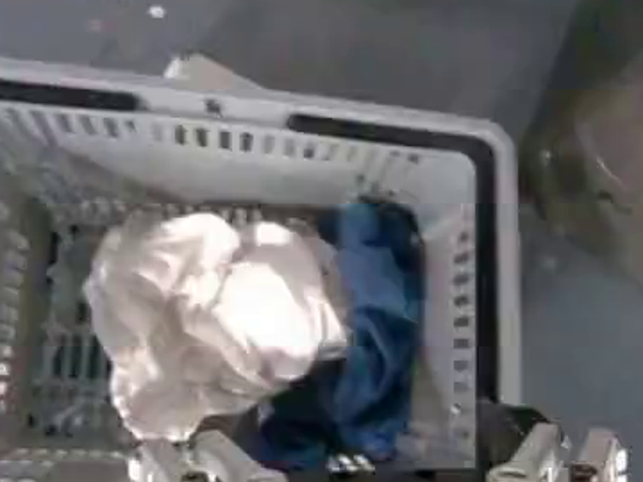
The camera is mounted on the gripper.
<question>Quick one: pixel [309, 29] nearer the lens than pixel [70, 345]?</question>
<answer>no</answer>
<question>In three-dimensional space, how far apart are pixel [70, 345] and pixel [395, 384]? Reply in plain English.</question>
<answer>Around 33.5 cm.</answer>
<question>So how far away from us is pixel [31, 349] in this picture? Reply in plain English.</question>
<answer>The camera is 58.9 cm from pixel [31, 349].</answer>
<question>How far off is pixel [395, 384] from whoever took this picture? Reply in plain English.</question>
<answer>Depth: 50.6 cm.</answer>
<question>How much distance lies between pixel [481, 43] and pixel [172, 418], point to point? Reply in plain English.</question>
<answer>I get 59.1 cm.</answer>
